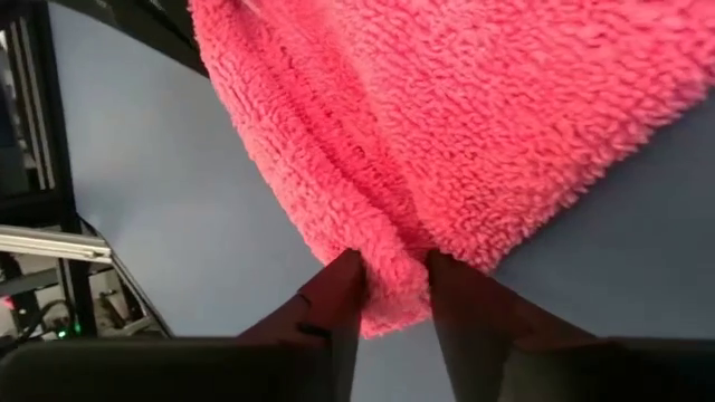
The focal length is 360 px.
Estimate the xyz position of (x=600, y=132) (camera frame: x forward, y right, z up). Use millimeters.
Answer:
(83, 56, 16)

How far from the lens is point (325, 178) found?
4.42 inches

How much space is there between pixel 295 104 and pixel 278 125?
11mm

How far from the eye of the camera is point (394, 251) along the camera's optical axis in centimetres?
10.0

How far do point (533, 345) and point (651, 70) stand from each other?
2.60 inches

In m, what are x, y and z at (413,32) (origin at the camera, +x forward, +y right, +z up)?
(0.102, 0.016, 0.048)

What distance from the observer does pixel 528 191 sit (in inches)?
3.71

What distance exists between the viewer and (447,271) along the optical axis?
0.086 meters

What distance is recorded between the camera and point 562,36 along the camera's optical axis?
0.278ft

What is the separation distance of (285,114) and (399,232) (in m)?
0.054

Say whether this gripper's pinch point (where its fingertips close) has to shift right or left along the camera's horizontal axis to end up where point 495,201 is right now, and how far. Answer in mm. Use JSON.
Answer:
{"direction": "right", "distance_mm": 27}

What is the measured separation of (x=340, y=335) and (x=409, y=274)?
0.038m

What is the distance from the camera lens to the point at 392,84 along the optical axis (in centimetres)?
10.5

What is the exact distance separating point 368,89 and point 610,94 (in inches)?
2.48

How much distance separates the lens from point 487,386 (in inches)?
2.60

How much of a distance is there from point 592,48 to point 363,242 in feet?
0.240

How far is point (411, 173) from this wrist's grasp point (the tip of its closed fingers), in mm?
28

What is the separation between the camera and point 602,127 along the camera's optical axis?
83mm

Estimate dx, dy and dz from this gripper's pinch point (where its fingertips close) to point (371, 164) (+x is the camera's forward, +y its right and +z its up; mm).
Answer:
(6, -6, 31)

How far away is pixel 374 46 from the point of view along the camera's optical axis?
0.349ft

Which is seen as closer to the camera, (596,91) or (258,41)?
(596,91)

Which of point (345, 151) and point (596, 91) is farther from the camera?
point (345, 151)

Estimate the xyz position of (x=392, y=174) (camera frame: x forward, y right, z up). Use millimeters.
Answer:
(113, 11, 9)
